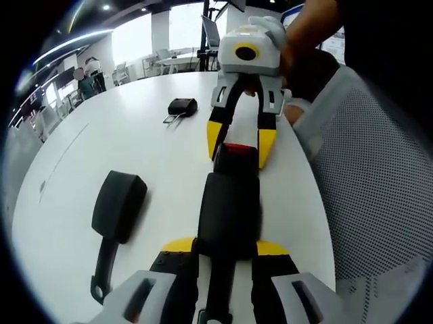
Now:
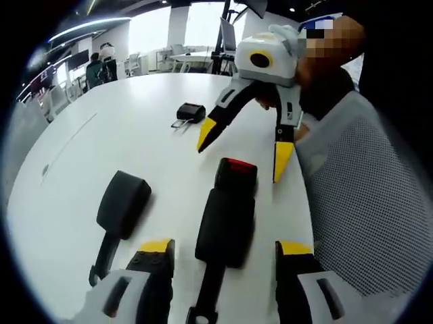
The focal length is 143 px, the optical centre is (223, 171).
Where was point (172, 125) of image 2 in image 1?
[164, 121]
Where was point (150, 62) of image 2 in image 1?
[137, 70]
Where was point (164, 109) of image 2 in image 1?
[155, 109]
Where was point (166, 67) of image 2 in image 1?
[154, 73]
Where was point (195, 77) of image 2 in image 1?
[183, 77]
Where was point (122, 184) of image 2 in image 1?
[116, 183]
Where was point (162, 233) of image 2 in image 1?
[162, 231]
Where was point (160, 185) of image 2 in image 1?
[156, 181]
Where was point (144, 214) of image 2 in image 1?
[142, 213]
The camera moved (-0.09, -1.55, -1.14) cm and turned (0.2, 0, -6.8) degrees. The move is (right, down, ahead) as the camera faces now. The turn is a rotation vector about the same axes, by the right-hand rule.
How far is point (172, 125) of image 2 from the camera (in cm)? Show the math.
Same point in image 1: (164, 121)
Lens distortion: too large to triangulate
Depth by eye: about 25.0 cm
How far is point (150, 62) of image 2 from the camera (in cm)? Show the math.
Same point in image 1: (137, 70)
Lens distortion: too large to triangulate
Depth by eye: about 305.4 cm
